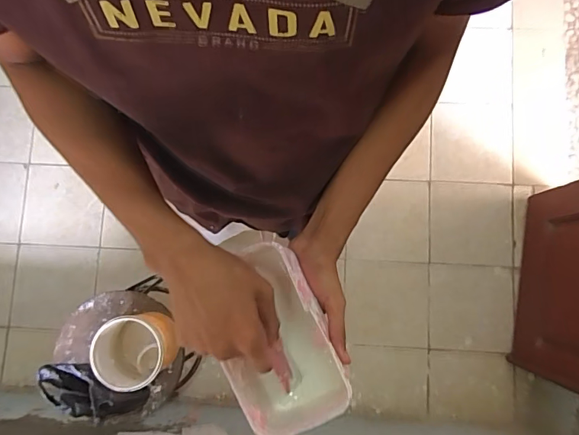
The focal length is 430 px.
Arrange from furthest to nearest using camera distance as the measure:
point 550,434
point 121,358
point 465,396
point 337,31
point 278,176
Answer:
point 465,396, point 550,434, point 121,358, point 278,176, point 337,31

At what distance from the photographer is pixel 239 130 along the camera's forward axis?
1.278 feet

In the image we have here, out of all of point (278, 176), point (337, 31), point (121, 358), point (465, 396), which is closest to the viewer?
point (337, 31)

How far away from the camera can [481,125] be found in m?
1.590

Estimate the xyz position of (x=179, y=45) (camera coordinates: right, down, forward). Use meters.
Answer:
(-0.075, -0.116, 0.295)

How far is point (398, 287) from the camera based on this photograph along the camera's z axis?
158.8 centimetres

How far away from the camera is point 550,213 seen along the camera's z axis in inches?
53.52

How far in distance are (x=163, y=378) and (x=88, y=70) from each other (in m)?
0.941

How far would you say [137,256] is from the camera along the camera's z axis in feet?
5.116

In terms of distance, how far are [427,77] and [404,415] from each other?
1387mm

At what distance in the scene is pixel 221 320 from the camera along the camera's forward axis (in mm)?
365

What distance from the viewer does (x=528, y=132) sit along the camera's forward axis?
160.0 centimetres

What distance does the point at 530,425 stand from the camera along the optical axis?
4.527 feet

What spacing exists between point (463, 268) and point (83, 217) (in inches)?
55.46

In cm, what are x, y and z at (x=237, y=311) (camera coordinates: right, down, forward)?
(-4.5, 8.0, 36.9)

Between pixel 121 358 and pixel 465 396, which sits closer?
pixel 121 358

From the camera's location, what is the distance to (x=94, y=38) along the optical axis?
0.286 meters

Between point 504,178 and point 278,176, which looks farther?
point 504,178

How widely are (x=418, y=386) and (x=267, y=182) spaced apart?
4.285 feet

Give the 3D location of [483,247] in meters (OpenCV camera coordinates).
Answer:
(0.700, 0.108, 1.539)

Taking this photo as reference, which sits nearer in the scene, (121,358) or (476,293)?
(121,358)

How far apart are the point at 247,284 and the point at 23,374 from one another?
1542 mm

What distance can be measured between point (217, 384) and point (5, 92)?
1.421 metres
